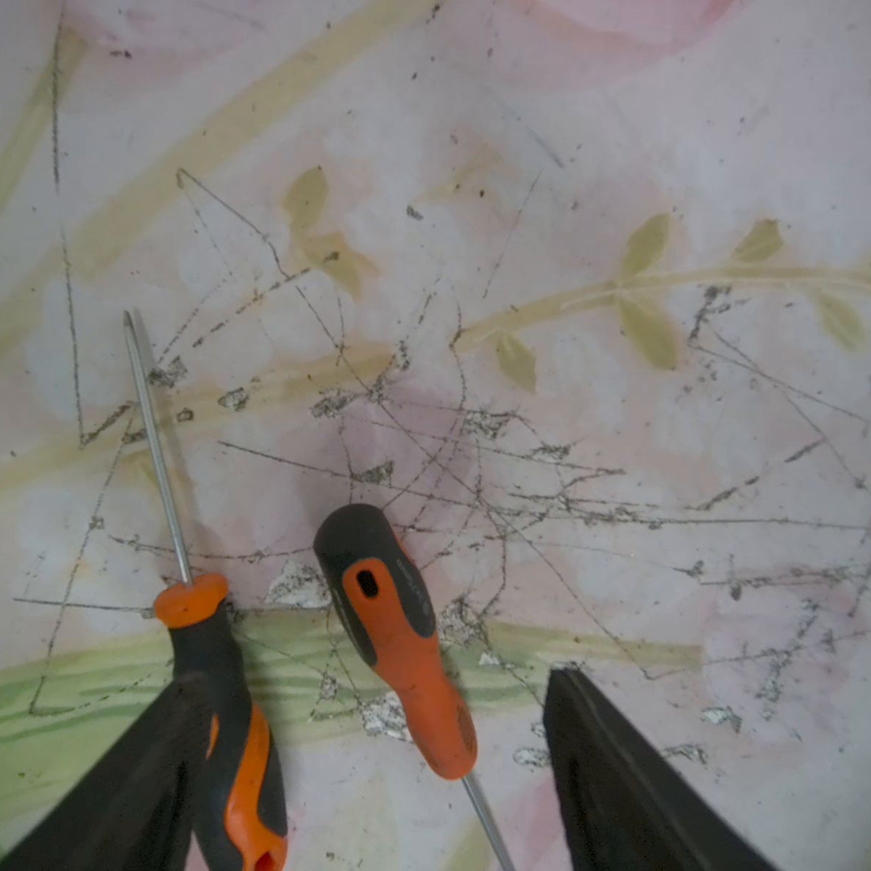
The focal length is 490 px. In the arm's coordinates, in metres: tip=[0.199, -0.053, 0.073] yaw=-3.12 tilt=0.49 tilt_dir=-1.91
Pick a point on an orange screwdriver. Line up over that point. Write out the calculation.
Orange screwdriver: at (395, 641)
Going straight down, the gripper lands at: (352, 624)
Offset right in the image ≈ 0.012 m
Offset up in the image ≈ -0.004 m
Image right, in the arm's axes = (cos(yaw), sin(yaw)) = (cos(-3.12), sin(-3.12)) = (-1.000, -0.022)
Image up, in the arm's axes = (-sin(yaw), cos(yaw)) = (0.022, -1.000)
Move = offset right × image right + offset up × image up = 0.012 × (-1.000, -0.022) + (-0.004) × (0.022, -1.000) = (-0.012, 0.004) m
Target = tip + move = (0.199, -0.053) + (-0.012, 0.004) = (0.187, -0.049) m
Distance to move = √((-0.012)² + 0.004²) = 0.013 m
Already lined up (within 0.02 m)? 0.013 < 0.02, so yes
